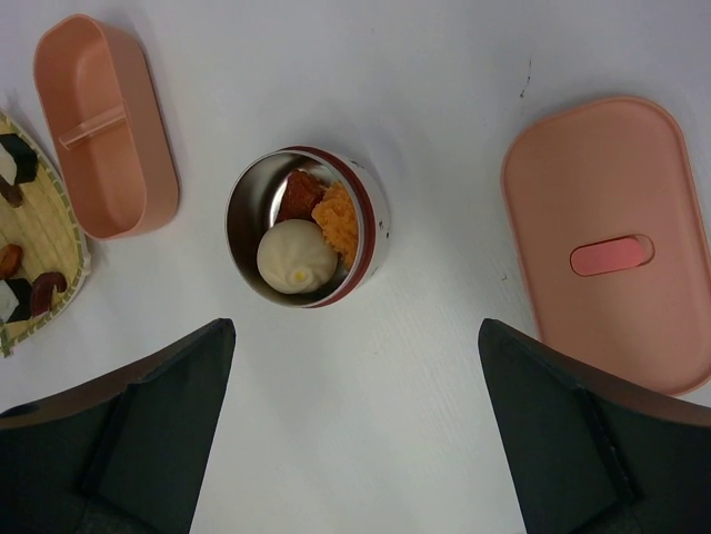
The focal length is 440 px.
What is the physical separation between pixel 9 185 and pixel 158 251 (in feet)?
0.674

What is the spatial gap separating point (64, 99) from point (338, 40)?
0.283m

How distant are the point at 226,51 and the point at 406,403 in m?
0.325

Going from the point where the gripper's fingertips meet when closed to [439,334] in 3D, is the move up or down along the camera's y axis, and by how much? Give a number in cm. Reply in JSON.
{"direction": "down", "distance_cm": 2.8}

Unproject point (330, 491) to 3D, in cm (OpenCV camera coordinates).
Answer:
(-2.7, 20.1, 39.7)

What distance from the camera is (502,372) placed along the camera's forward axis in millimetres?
126

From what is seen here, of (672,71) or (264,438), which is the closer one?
(672,71)

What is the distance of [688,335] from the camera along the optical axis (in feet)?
0.859

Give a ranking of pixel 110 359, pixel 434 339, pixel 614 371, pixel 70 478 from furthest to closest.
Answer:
pixel 110 359
pixel 434 339
pixel 614 371
pixel 70 478

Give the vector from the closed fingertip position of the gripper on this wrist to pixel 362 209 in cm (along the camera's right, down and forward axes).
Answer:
(0.4, -6.0, 13.7)

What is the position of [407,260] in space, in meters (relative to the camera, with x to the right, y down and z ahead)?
(0.036, -0.008, 0.329)

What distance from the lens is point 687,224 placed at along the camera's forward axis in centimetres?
25.2

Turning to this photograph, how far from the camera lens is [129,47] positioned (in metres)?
0.374

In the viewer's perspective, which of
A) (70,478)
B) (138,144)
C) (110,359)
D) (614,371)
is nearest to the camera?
(70,478)

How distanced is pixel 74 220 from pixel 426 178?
14.56 inches

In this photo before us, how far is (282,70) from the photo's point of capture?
0.341m

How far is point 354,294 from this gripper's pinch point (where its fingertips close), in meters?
0.202

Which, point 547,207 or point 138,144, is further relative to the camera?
point 138,144

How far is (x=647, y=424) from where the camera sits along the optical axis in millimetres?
63

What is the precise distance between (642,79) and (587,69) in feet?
0.102

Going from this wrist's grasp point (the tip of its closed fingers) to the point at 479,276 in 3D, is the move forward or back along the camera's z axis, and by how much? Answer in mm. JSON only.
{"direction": "forward", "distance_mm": 161}

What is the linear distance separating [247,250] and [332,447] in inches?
7.54

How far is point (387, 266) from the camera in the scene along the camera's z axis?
337 mm

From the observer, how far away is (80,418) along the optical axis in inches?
2.72

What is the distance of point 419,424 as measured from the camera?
1.148 feet

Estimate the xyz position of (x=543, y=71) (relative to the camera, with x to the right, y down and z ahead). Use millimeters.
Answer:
(116, -126, 272)

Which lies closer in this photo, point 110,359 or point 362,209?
point 362,209
